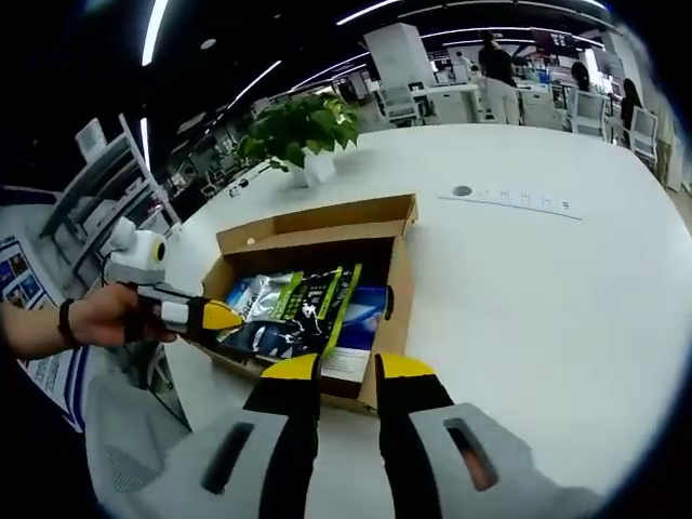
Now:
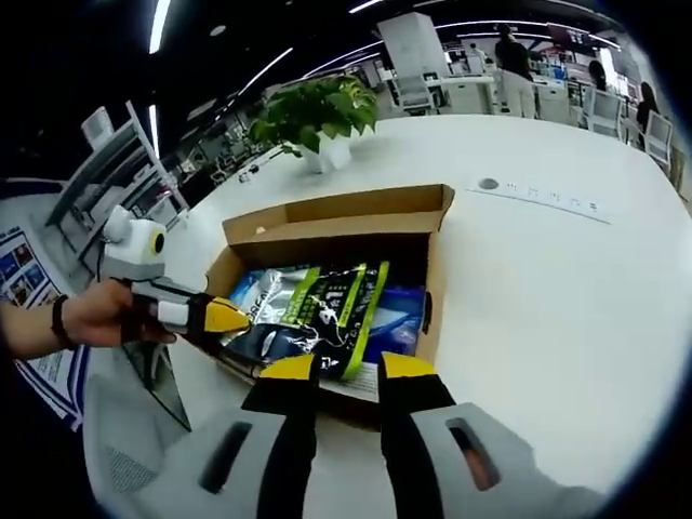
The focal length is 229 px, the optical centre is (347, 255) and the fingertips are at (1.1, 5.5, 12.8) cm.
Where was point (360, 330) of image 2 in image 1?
[335, 321]
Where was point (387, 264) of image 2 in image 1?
[360, 266]
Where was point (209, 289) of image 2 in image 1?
[205, 293]
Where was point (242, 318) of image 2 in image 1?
[236, 317]
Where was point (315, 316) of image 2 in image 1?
[298, 312]
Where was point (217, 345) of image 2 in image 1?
[214, 341]
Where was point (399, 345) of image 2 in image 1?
[370, 333]
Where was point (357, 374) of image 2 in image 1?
[331, 356]
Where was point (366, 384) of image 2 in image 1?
[340, 365]
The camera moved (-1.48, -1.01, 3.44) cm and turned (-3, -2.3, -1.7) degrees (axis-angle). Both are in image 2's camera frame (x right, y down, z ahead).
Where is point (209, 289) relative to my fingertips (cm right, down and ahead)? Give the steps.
Same point in image 1: (205, 293)
Lens distortion: too large to triangulate
Depth ≈ 27.9 cm
Right of the camera ≈ -19.5 cm
Down from the camera ≈ 4.7 cm
Offset = (right, down, depth) − fingertips = (-19.5, 4.7, 27.9) − (1.1, 5.5, 12.8) = (-20.6, -0.8, 15.1) cm
Would the fingertips close on that exact spot? no
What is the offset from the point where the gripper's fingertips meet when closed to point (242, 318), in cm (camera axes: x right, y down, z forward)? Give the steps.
Same point in image 1: (236, 317)
Lens distortion: large, but it mostly cancels out here
With the camera's turn undone = (236, 317) rotated by (3, 2.3, 1.7) degrees = (247, 300)
Parallax in y = 300 − 318 = -18 px
Pixels from centre = 300 − 255 = 45 px
Depth = (focal length × move down − pixels from centre × move ahead) / parallax = (229 × (-1.01) − 45 × 3.44) / (-18) = (-231.29 − 154.8) / (-18) = -386.09 / (-18) = 21.4 cm
Right of the camera ≈ -10.9 cm
Down from the camera ≈ 6.5 cm
Offset = (right, down, depth) − fingertips = (-10.9, 6.5, 21.4) − (1.1, 5.5, 12.8) = (-12.0, 1.0, 8.6) cm
Would the fingertips close on that exact spot? no
